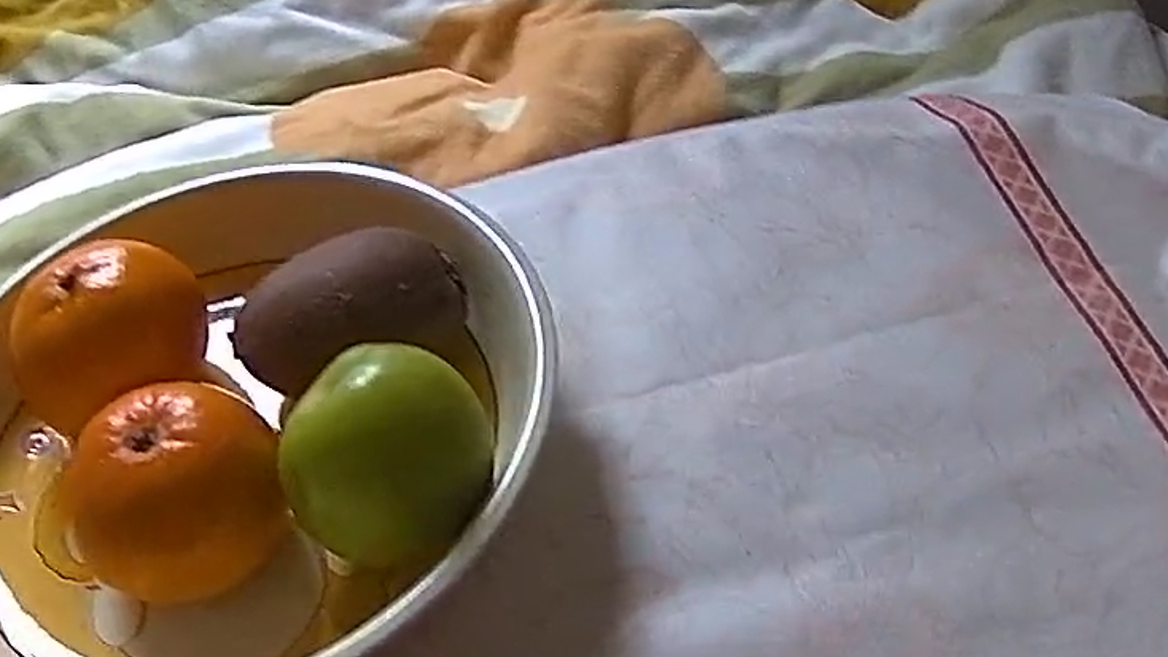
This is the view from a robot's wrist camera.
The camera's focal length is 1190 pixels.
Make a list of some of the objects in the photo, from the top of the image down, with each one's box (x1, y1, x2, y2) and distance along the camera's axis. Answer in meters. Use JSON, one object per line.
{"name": "brown kiwi", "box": [232, 226, 466, 399], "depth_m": 0.315}
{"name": "orange fruit", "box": [8, 239, 207, 437], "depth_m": 0.309}
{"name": "green apple", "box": [278, 344, 493, 570], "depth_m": 0.269}
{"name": "orange fruit", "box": [48, 380, 290, 606], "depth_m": 0.272}

